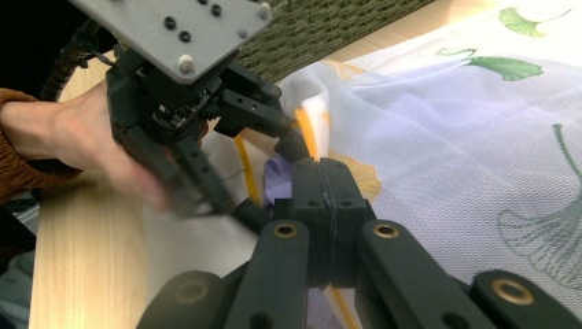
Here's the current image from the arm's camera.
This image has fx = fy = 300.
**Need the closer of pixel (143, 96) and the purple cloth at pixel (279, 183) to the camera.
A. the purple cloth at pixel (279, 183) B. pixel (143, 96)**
B

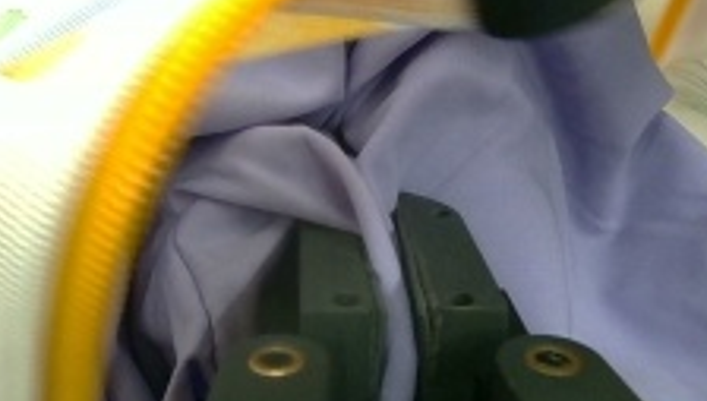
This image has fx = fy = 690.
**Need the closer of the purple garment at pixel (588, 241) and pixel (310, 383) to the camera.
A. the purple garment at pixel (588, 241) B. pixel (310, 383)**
B

